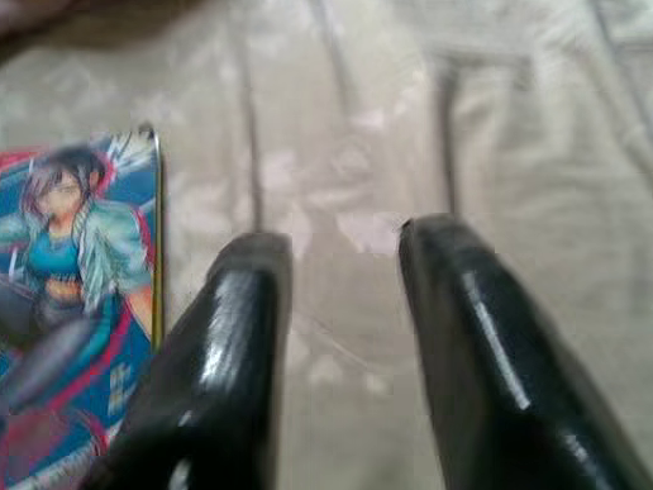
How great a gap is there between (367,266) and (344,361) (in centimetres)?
5.3

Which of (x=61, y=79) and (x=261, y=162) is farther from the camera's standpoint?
(x=61, y=79)

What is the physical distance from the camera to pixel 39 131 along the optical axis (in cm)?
32.7

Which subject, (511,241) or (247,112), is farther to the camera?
(247,112)

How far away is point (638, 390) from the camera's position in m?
0.23

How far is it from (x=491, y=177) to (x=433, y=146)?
0.04 metres

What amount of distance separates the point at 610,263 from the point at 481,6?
25.3cm

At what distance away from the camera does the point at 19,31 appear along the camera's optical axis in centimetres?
38.4

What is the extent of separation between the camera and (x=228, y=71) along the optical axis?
1.189ft

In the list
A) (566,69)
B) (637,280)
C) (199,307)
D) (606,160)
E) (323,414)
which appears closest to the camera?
(199,307)

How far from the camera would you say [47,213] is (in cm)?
27.9

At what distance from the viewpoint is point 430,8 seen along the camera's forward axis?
406 mm

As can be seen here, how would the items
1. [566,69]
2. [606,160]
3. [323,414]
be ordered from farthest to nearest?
[566,69]
[606,160]
[323,414]

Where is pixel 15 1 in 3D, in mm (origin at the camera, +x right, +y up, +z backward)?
(-235, 184, -376)

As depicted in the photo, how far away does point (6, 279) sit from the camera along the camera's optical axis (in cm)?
25.4

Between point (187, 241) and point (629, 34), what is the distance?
36.8cm

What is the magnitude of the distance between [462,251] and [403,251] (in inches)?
1.13

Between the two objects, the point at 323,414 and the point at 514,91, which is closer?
the point at 323,414

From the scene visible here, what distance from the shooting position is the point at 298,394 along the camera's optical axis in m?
0.23

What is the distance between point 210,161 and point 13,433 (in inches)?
6.80

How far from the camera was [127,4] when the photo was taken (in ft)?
1.36

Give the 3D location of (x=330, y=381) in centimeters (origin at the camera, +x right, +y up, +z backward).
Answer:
(0.2, -6.1, -22.8)

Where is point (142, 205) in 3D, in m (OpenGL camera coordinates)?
(-0.103, 0.022, -0.282)
